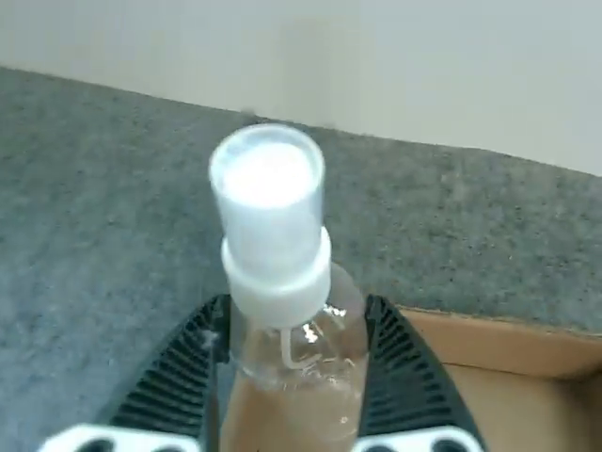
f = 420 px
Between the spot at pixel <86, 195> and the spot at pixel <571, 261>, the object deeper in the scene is the spot at pixel <86, 195>.
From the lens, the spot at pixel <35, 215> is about 28.0 centimetres away.
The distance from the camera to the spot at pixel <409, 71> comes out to 25.7 centimetres.
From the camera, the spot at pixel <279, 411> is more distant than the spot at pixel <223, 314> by 8.2 centimetres.
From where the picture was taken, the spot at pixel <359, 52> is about 26.0 centimetres away.
